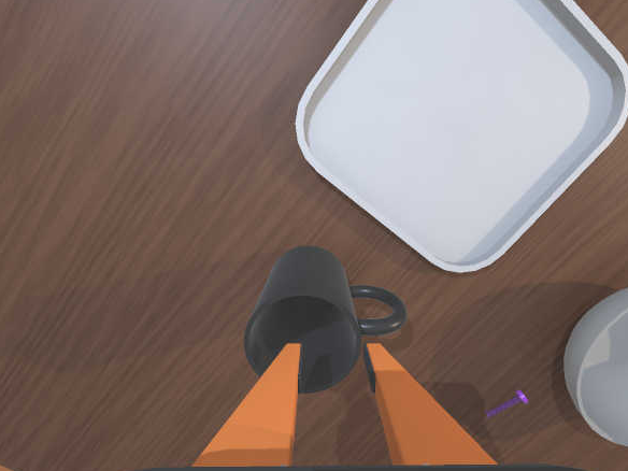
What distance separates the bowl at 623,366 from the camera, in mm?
258 mm.
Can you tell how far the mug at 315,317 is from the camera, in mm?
248 mm.
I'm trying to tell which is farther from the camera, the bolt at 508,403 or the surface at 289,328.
The bolt at 508,403.
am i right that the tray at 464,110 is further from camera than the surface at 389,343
No.
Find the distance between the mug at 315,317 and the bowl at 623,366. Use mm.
294 mm.
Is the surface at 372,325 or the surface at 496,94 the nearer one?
The surface at 372,325.
